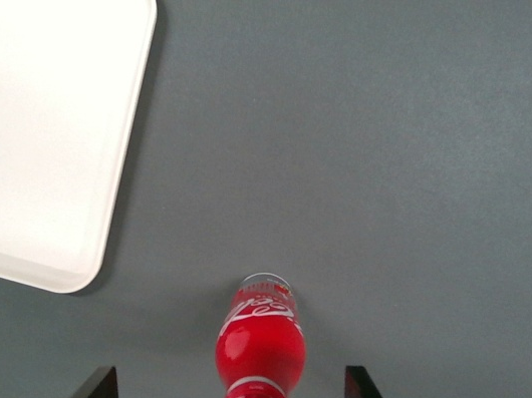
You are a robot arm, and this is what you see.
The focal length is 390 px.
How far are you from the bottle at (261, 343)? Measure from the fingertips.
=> about 49 mm
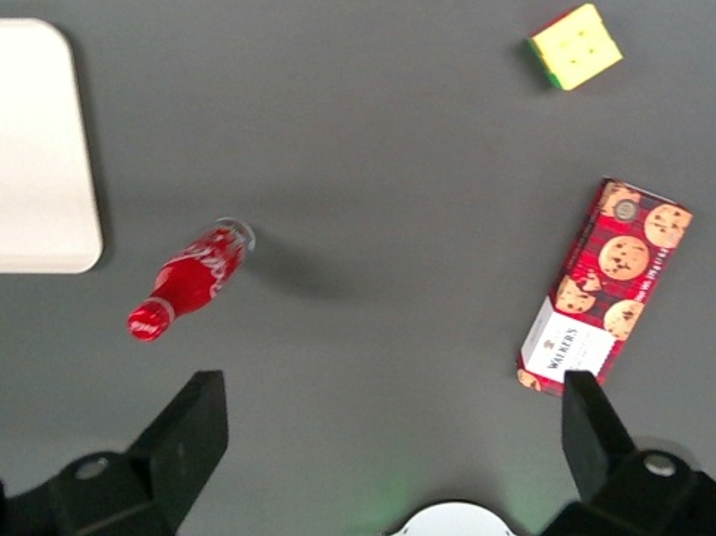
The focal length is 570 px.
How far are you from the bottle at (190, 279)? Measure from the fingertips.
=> about 396 mm
